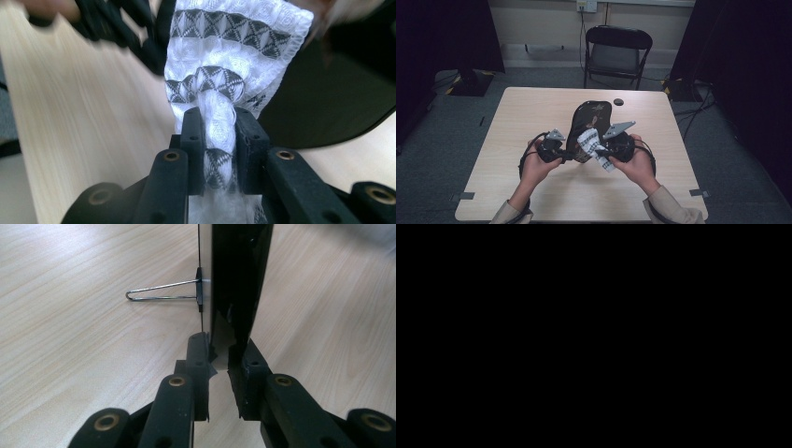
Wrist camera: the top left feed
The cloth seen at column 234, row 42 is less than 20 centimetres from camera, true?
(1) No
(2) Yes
2
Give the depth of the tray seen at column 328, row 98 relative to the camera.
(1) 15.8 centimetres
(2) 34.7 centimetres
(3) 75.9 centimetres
1
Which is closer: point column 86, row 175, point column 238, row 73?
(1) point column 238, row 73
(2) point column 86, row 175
1
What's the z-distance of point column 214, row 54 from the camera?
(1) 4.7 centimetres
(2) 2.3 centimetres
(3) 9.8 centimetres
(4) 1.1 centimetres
3
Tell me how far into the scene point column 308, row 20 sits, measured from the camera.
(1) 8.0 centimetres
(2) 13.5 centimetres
1
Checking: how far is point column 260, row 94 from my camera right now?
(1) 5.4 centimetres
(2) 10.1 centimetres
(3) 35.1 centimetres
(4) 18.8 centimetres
2
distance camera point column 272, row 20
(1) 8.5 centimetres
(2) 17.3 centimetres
1
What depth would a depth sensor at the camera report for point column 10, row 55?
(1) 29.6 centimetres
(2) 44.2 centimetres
1
